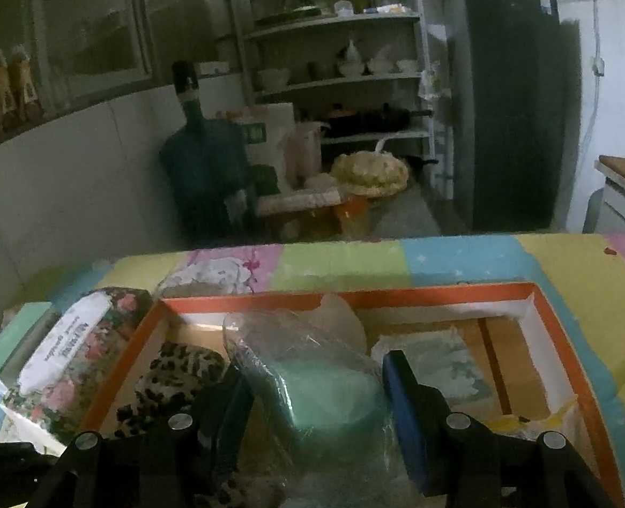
> What distance is the surface at x=516, y=218 from the camera at?
Options: 4.02 meters | 1.71 meters | 2.63 meters | 1.12 meters
1.71 meters
> What is the distance between the surface at x=467, y=350 and the open cardboard box at x=572, y=364, measured point to point?
Options: 0.04 meters | 0.07 meters
0.07 meters
> How far is the pale green-and-white packet at x=437, y=365 located from the surface at x=526, y=152?
Options: 4.50 meters | 1.85 meters | 2.89 meters | 7.01 meters
1.85 meters
> What's the camera depth reading for the open cardboard box at x=572, y=364?
Options: 0.26 meters | 0.14 meters
0.14 meters
